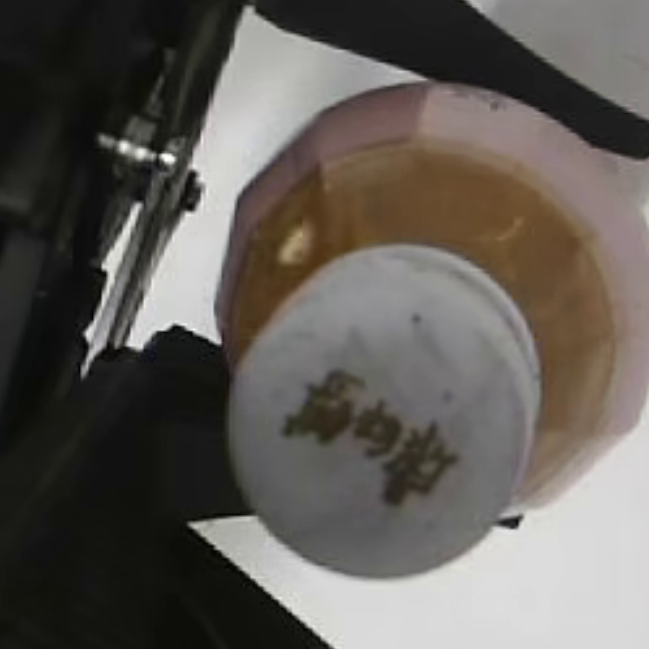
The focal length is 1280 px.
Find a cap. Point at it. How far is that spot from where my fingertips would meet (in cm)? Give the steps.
Where the fingertips would meet: pixel (421, 458), depth: about 12.1 cm
Cap: pixel (379, 413), depth: about 11.5 cm
Forward = object depth - fingertip depth = 11.5 - 12.1 = -0.6 cm
Right of the fingertips: about -0.4 cm
Down from the fingertips: about -0.5 cm
Total distance = sqrt(forward^2 + right^2 + down^2) = sqrt((-0.6)^2 + (-0.4)^2 + (-0.5)^2) = 0.9 cm
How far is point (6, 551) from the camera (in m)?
0.085
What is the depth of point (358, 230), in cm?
15.4
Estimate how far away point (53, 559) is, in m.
0.091
